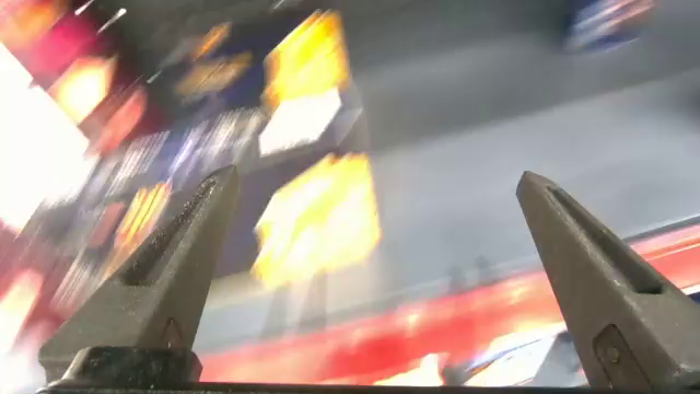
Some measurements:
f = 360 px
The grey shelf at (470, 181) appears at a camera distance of 27.7 centimeters.
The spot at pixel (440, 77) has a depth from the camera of 37.6 centimeters.
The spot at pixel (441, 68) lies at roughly 38.8 centimeters from the camera.
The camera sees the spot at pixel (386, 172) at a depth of 29.5 centimeters.
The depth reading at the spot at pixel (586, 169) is 26.7 centimeters.
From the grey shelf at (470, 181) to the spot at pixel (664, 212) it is 12.3 centimeters.
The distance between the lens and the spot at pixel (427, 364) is 21.6 centimeters.
